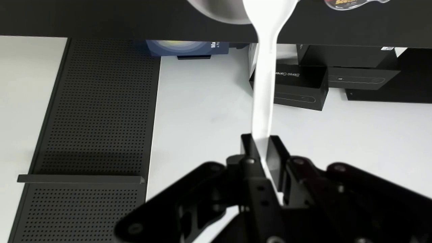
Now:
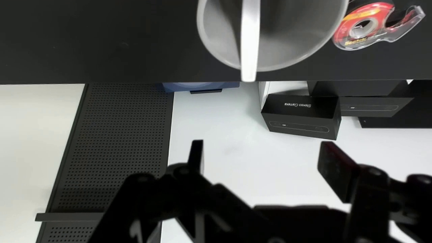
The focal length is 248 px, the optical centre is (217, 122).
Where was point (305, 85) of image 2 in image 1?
[294, 54]
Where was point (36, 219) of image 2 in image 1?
[18, 180]
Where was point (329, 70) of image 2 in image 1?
[319, 33]
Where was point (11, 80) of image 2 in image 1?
out of view
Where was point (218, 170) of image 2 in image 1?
[204, 138]
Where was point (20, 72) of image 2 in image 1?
out of view
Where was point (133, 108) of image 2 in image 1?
[118, 72]
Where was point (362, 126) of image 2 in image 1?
[348, 98]
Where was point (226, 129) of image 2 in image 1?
[214, 97]
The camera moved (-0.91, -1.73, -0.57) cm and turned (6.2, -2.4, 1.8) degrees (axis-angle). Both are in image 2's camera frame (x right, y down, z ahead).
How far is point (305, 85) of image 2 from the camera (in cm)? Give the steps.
Same point in image 1: (294, 54)
Lens distortion: small
With the camera's turn undone = (294, 54) rotated by (-6.2, 2.4, -1.8) degrees = (302, 79)
Parallax in y = 79 − 85 = -6 px, too small to triangulate
Depth ≈ 72.5 cm
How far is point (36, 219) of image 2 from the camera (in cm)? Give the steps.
Same point in image 1: (18, 180)
Lens distortion: small
With the camera's turn undone = (18, 180) rotated by (-6.2, 2.4, -1.8) degrees = (31, 213)
Parallax in y = 213 − 219 = -6 px, too small to triangulate
Depth ≈ 65.1 cm
